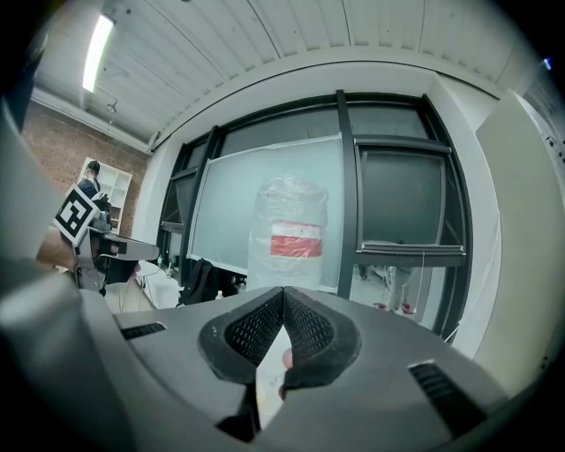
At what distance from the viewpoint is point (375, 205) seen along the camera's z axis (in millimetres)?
815

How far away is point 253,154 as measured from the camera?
1.28m

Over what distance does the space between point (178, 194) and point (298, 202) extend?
7.221 ft

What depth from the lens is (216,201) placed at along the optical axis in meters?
1.36

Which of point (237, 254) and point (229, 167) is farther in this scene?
point (229, 167)

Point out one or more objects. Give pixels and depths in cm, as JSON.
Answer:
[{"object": "bottle", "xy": [291, 231], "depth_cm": 37.5}]

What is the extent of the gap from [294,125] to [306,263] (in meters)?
1.41

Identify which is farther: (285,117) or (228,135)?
(228,135)

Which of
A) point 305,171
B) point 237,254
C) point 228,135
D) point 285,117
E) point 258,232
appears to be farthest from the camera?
point 228,135

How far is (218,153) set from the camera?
161.9cm

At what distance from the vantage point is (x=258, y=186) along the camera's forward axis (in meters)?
1.18

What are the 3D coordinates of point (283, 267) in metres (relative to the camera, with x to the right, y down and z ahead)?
(-0.003, 0.129, 0.363)

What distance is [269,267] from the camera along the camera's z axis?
37.0 cm

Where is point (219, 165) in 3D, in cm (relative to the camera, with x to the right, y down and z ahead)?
(-79.4, -67.7, 146.4)

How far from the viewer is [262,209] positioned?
413 mm

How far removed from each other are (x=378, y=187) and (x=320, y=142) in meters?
0.61

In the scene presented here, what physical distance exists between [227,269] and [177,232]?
3.262ft

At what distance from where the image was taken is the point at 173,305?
2.885 feet
